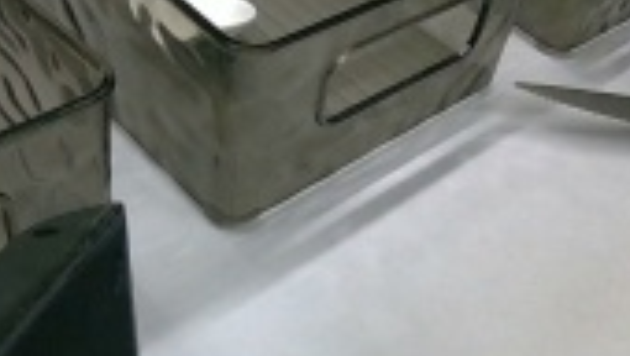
**Question:** What's the depth to the knife at (624,98)? Reply in plain English.
**Answer:** I'd say 13.5 inches.

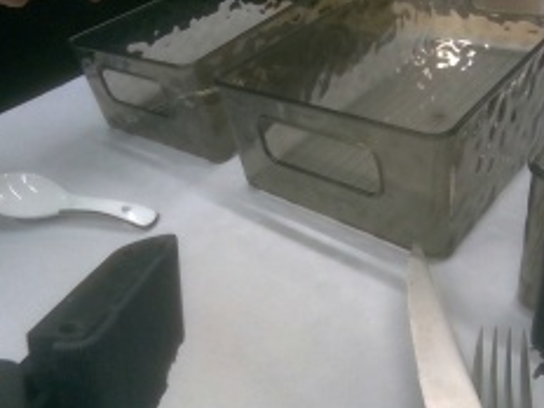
**Question:** What's the depth to the knife at (442,371)? Reply in plain English.
**Answer:** I'd say 7.7 inches.

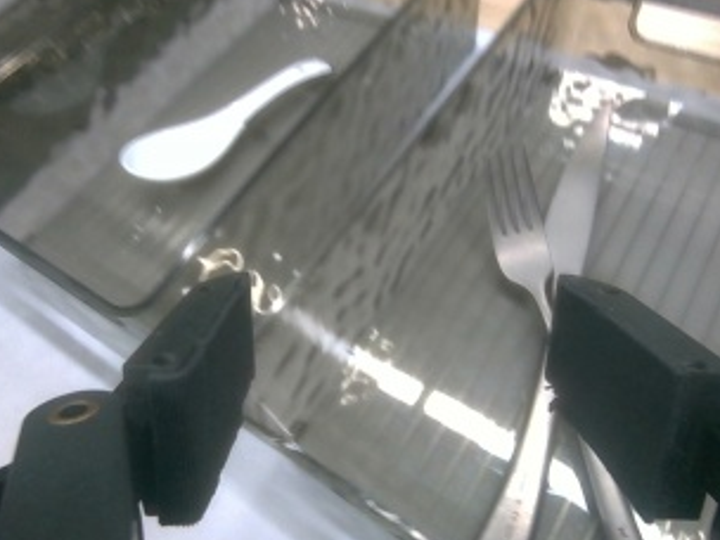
**Question:** What's the depth to the white spoon at (209,119)? Reply in plain English.
**Answer:** I'd say 11.3 inches.

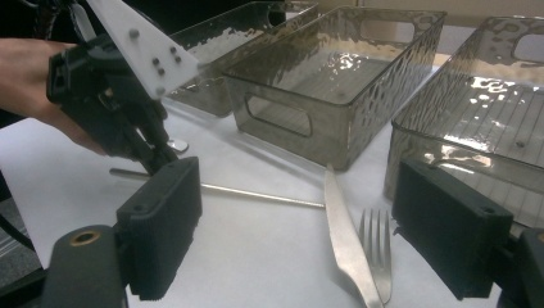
**Question:** What's the depth to the knife at (343,238)? Reply in plain English.
**Answer:** I'd say 8.0 inches.

